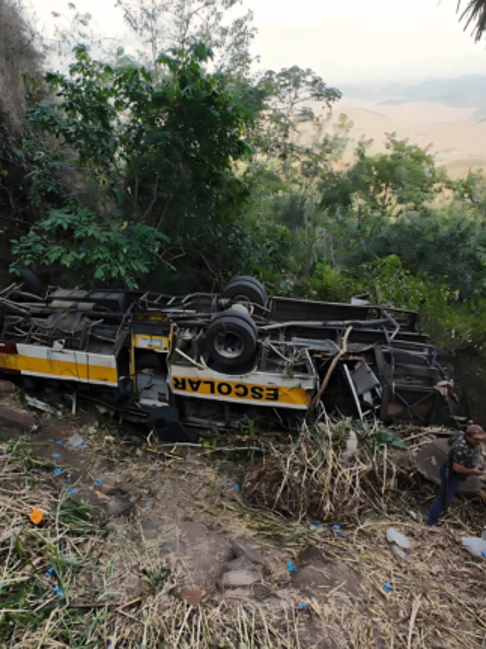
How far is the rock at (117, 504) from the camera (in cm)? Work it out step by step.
Opposite edges: (105, 505), (133, 505)
Real size ~ 26.4 cm
Size in pixels = 133 - 105 = 28 px
Focal length ~ 430 px
Depth = focal length * real size / size in pixels = 430 * 26.4 / 28 = 405.4 cm
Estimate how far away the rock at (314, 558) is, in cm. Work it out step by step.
Opposite edges: (296, 563), (327, 558)
Real size ~ 24.6 cm
Size in pixels = sqrt((327 - 296)**2 + (563 - 558)**2) = 31 px
Depth = focal length * real size / size in pixels = 430 * 24.6 / 31 = 341.2 cm
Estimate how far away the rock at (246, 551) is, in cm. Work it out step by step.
Opposite edges: (231, 544), (265, 563)
Real size ~ 30.6 cm
Size in pixels = sqrt((265 - 231)**2 + (563 - 544)**2) = 39 px
Depth = focal length * real size / size in pixels = 430 * 30.6 / 39 = 337.4 cm
